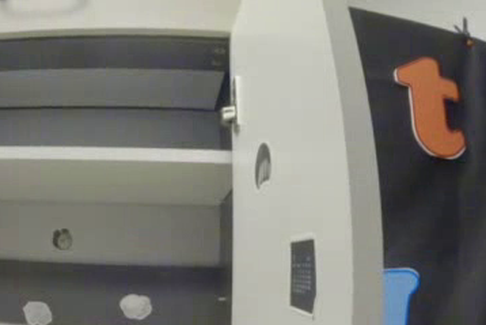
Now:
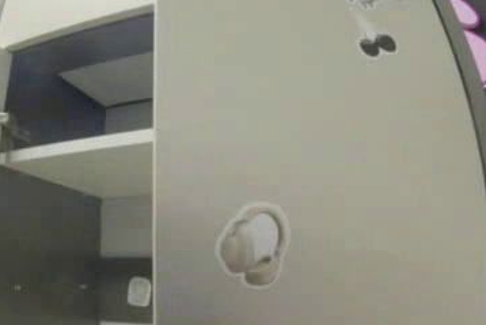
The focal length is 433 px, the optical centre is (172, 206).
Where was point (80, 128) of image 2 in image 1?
out of view
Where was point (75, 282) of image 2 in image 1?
out of view
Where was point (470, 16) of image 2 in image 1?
hidden
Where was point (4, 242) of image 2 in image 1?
out of view
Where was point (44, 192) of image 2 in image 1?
out of view
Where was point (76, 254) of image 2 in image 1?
out of view
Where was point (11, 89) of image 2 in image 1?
out of view
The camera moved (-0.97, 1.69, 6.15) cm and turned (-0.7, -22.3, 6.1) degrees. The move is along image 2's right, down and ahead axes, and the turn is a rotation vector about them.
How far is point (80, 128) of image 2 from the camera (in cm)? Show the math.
Match in image 1: out of view, so can't triangulate
Depth by eye ≈ 64.2 cm
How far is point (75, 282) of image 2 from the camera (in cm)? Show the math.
Match in image 1: out of view, so can't triangulate
Depth by eye ≈ 62.1 cm
